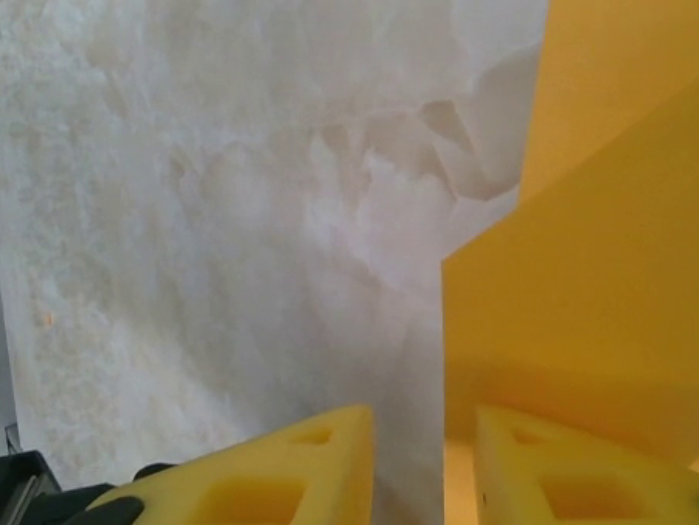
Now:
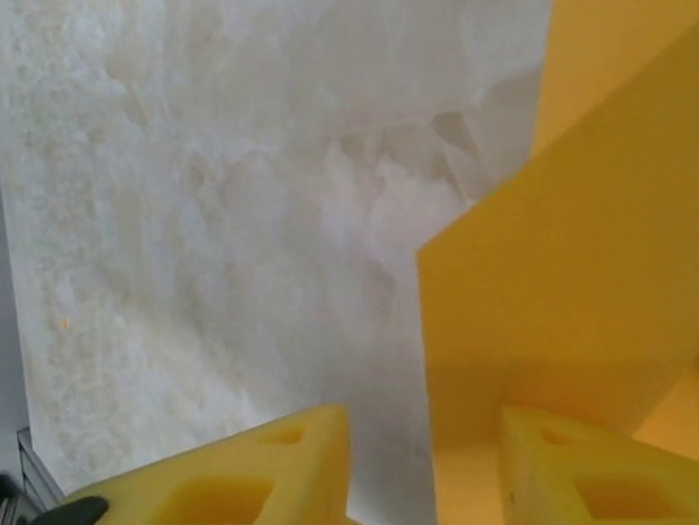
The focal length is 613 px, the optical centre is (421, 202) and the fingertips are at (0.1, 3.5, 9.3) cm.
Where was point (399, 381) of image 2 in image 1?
[386, 386]
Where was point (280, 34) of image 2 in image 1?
[261, 18]
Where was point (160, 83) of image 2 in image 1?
[140, 70]
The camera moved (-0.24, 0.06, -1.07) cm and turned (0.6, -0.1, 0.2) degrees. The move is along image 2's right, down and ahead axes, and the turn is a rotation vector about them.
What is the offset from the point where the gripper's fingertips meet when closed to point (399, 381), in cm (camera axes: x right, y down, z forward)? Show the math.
Same point in image 1: (386, 386)
Lens distortion: small, but the parallax is too slight for a reliable depth
Depth ≈ 16.0 cm
Right of the camera = (x - centre x) * depth / focal length = (399 - 421) * 16.0 / 613 = -0.6 cm
Down from the camera = (y - centre y) * depth / focal length = (381 - 202) * 16.0 / 613 = 4.7 cm
Offset = (right, down, depth) - fingertips = (-0.6, 4.7, 16.0) - (0.1, 3.5, 9.3) = (-0.7, 1.2, 6.7) cm
Between the fingers? no
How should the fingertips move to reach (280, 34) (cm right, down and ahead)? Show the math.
Same point in image 1: (261, 18)
Lens distortion: small
Without the rotation = (261, 18) rotated by (-0.6, 0.1, -0.2) degrees = (262, 26)
Disparity in x = 262 - 280 = -18 px
Pixels from centre = 262 - 421 = -159 px
Depth = (focal length * move right - pixels from centre * move ahead) / disparity = (613 * (-0.24) - (-159) * (-1.07)) / (-18) = (-147.12 - 170.13) / (-18) = -317.25 / (-18) = 17.6 cm
Right of the camera = (x - centre x) * depth / focal length = (280 - 421) * 17.6 / 613 = -4.0 cm
Down from the camera = (y - centre y) * depth / focal length = (34 - 202) * 17.6 / 613 = -4.8 cm
Offset = (right, down, depth) - fingertips = (-4.0, -4.8, 17.6) - (0.1, 3.5, 9.3) = (-4.1, -8.3, 8.3) cm
Between the fingers? no
